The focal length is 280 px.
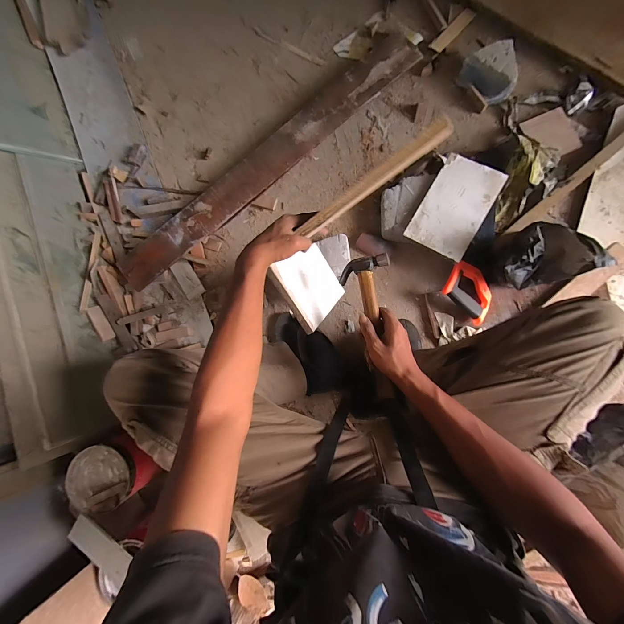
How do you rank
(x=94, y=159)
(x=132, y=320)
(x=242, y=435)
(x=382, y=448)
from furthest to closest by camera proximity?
(x=94, y=159) > (x=132, y=320) > (x=382, y=448) > (x=242, y=435)

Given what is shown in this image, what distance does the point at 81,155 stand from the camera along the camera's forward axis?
93.4cm

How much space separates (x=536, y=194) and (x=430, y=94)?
0.417 m

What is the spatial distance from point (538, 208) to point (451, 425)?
655 millimetres

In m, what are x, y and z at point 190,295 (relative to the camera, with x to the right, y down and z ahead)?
(-0.358, -0.048, 0.824)

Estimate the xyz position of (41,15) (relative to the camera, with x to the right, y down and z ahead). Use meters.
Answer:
(-0.962, -1.053, 0.990)

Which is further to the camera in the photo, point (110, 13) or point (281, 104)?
point (110, 13)

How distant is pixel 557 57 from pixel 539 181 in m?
0.397

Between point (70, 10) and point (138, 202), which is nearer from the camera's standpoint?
point (138, 202)

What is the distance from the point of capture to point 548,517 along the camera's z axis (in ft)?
0.966

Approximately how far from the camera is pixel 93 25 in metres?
0.992

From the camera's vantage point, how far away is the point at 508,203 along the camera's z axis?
73.4cm

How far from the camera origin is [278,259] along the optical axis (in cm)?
44.4

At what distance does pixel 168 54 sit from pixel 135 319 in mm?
916

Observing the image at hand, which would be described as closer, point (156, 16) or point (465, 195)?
point (465, 195)

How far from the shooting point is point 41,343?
69.3 cm

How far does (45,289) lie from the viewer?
74.7 cm

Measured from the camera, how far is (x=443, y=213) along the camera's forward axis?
0.690 meters

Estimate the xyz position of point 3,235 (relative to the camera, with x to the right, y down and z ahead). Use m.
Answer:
(-0.814, -0.202, 0.736)

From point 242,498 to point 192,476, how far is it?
0.185 metres

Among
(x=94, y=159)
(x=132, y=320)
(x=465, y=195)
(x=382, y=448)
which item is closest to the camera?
(x=382, y=448)

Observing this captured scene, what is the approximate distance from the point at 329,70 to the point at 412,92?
25.9 centimetres

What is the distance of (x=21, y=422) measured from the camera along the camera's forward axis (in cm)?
62.4
